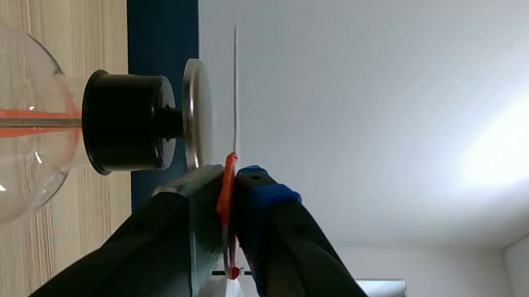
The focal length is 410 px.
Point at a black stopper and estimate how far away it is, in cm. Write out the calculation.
Position in the image: (131, 119)
Edges: (132, 75), (132, 169)
Span in the image = 169 − 75 = 94 px
Real span ≈ 3.4 cm
Distance = focal length × real span ÷ span in the image = 410 × 3.4 ÷ 94 = 14.8 cm
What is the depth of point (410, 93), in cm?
132.5
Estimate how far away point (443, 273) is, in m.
2.545
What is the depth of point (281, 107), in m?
1.392
